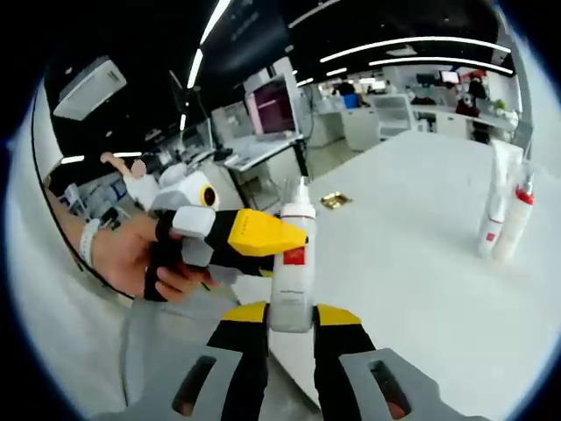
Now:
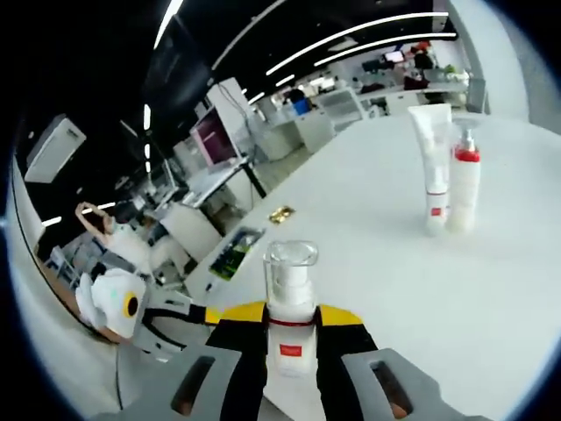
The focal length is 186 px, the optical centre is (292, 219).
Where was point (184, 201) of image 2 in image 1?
[226, 162]
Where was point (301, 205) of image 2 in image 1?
[356, 196]
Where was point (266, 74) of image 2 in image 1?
[320, 61]
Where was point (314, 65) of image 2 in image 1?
[368, 64]
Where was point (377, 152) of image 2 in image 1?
[432, 166]
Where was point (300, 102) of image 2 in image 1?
[350, 96]
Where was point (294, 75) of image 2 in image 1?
[346, 69]
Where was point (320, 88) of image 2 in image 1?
[370, 88]
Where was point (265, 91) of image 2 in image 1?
[314, 77]
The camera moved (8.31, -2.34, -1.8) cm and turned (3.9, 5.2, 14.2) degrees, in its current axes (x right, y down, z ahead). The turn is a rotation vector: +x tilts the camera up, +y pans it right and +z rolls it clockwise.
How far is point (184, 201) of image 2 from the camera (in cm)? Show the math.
Same point in image 1: (226, 162)
Lens distortion: too large to triangulate
Depth: about 63.9 cm
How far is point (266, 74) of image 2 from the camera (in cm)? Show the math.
Same point in image 1: (320, 61)
Lens distortion: too large to triangulate
Depth: about 366.9 cm
